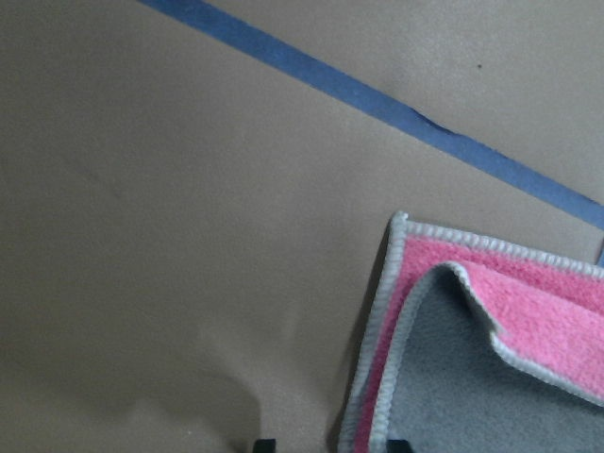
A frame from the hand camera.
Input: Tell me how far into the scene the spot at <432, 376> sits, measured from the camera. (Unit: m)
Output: Looks like 0.175 m.
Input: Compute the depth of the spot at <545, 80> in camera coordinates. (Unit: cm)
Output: The spot at <545, 80> sits about 18.7 cm away.
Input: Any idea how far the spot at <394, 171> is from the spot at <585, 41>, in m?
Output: Approximately 0.108 m.
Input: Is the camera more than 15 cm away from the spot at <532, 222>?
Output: Yes
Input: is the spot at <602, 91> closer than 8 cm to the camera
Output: No
